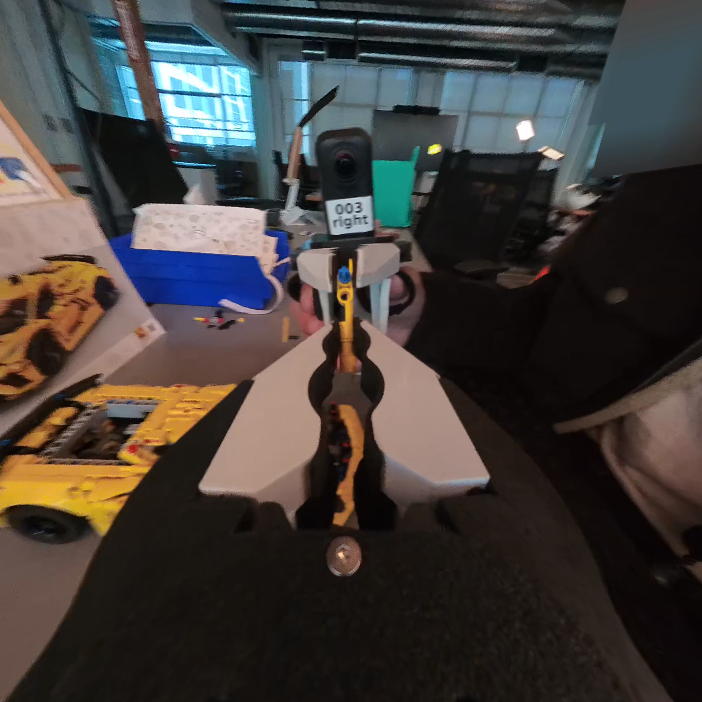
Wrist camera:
distant one of the blue bin at (x=197, y=273), the yellow brick assembly at (x=347, y=456): The blue bin
sensor-to-point at (x=361, y=194) distance: 25 cm
Euclidean distance the yellow brick assembly at (x=347, y=456) to the blue bin at (x=197, y=273): 43 cm
camera range to the point at (x=610, y=287): 28 cm
distance camera to the point at (x=589, y=60): 465 cm
the point at (x=25, y=3) depth beyond the point at (x=657, y=483): 286 cm
the point at (x=175, y=429) range from camera: 21 cm
the point at (x=139, y=30) depth (from camera): 306 cm
